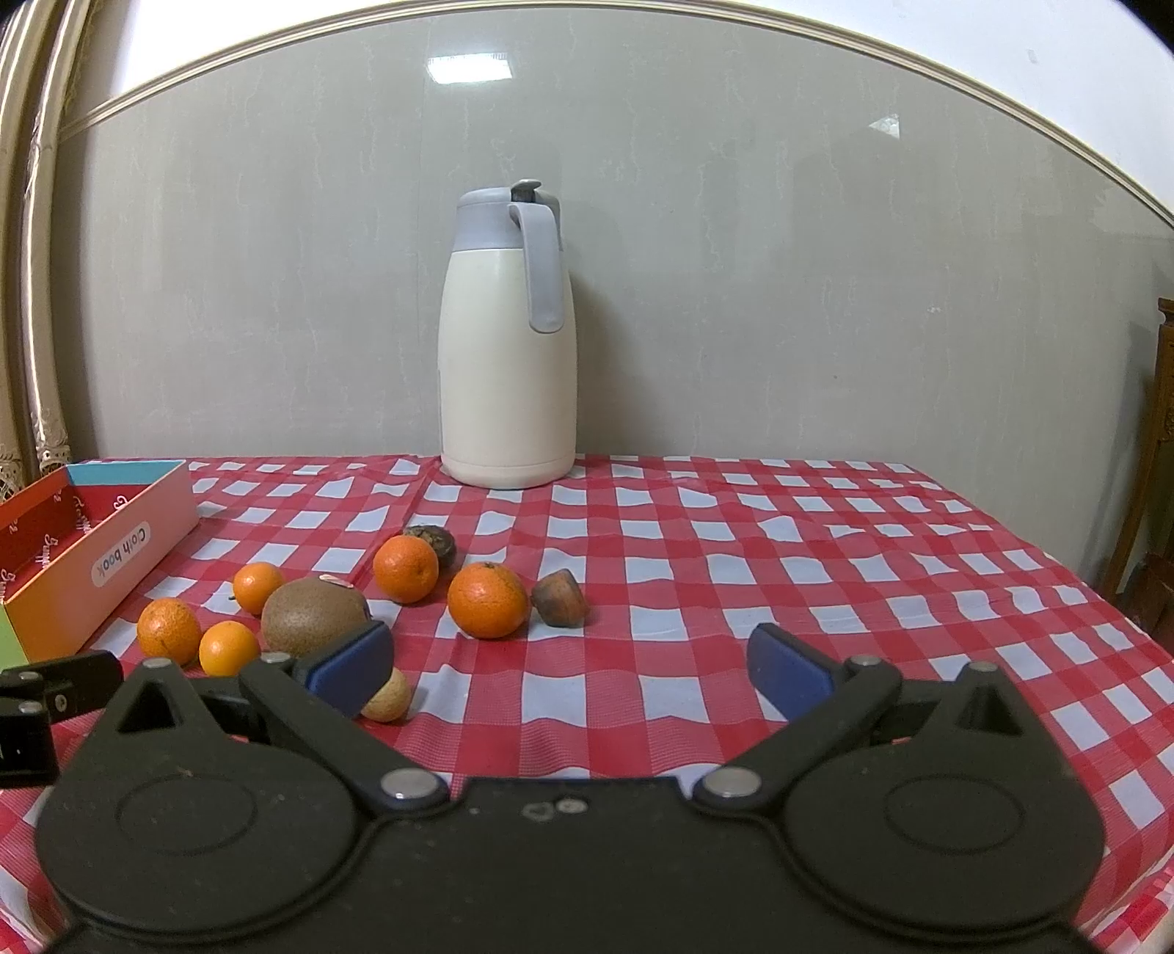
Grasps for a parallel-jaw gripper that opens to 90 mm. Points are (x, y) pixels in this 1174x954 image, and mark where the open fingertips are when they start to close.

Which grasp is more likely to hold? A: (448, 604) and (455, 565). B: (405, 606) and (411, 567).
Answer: B

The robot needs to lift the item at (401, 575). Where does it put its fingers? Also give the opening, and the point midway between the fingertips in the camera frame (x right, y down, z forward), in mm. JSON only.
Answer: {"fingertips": [[343, 591], [475, 586]], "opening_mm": 80, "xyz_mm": [-96, 53, 307]}

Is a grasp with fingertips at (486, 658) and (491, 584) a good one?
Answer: Yes

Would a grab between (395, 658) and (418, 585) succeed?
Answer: No

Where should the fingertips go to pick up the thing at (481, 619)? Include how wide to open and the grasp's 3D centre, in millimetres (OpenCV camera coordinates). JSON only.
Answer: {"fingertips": [[439, 613], [537, 627]], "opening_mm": 55, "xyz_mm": [-45, 64, 281]}

